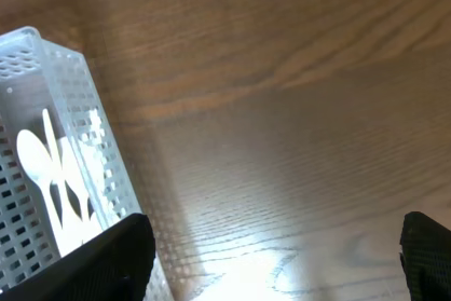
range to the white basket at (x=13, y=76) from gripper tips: 39.6 cm
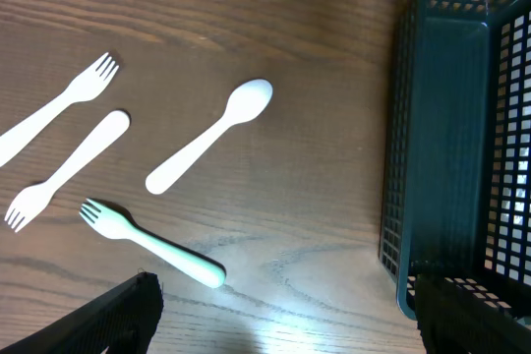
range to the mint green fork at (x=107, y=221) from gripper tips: 27.4 cm
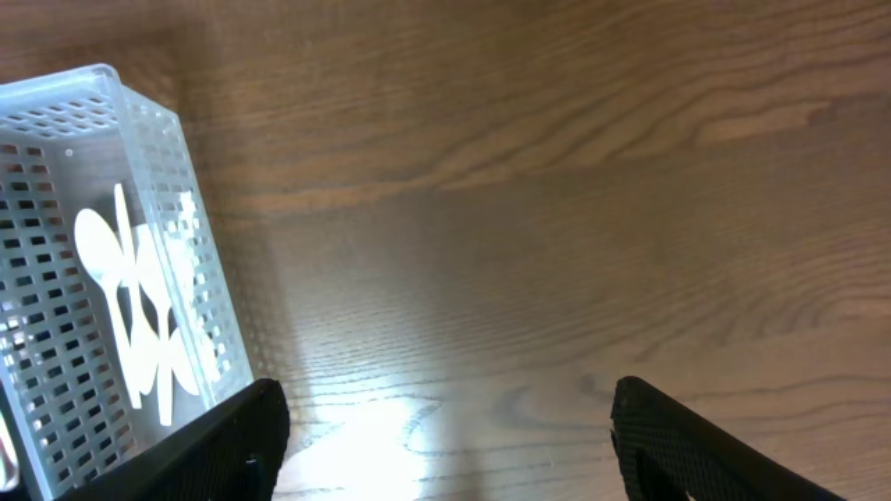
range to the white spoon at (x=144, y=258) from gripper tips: 35.3 cm
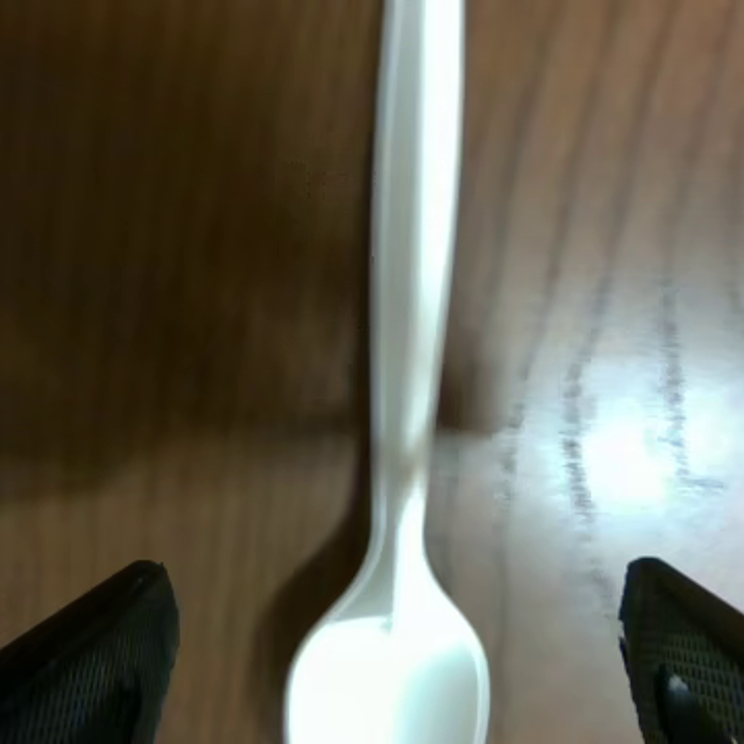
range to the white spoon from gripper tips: 3.9 cm
